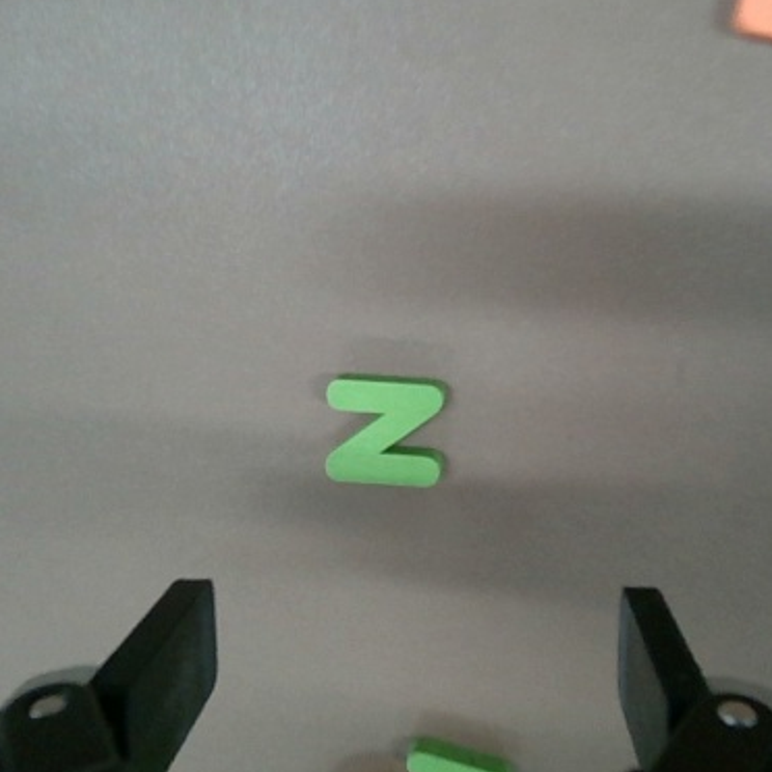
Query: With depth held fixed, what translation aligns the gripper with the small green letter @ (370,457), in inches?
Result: left by 0.7 inches, up by 0.9 inches
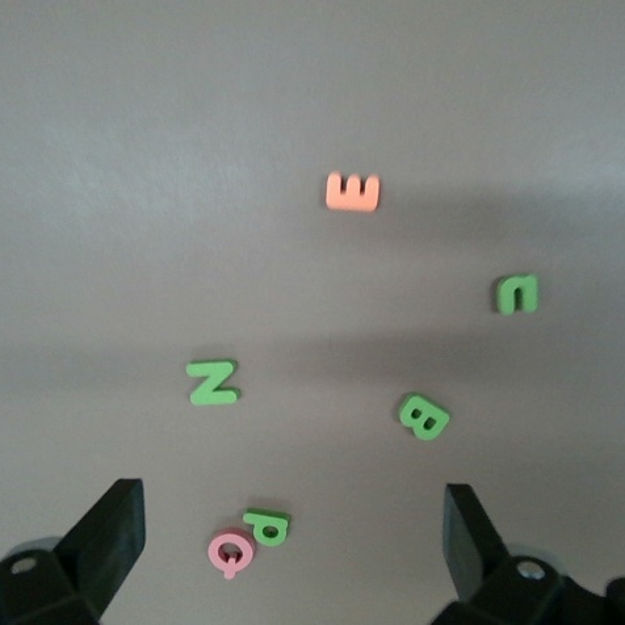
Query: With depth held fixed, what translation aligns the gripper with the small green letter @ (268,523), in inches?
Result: left by 1.3 inches, down by 4.1 inches
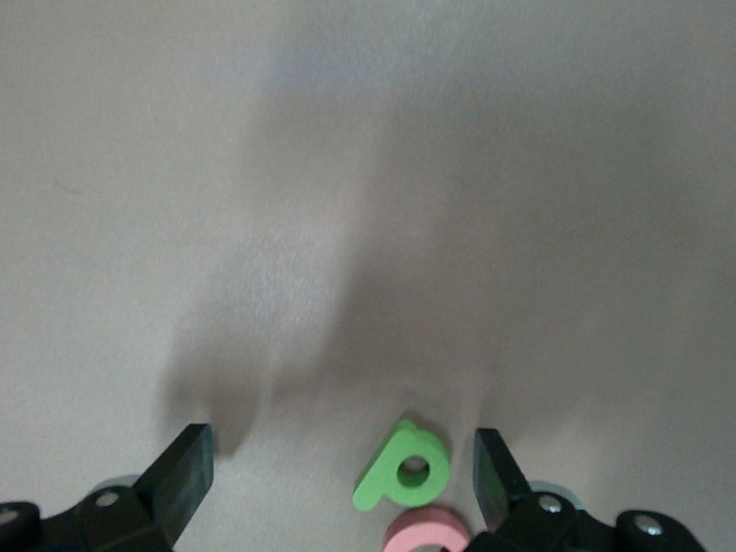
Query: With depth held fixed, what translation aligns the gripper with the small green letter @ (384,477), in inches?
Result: right by 0.6 inches, down by 0.0 inches
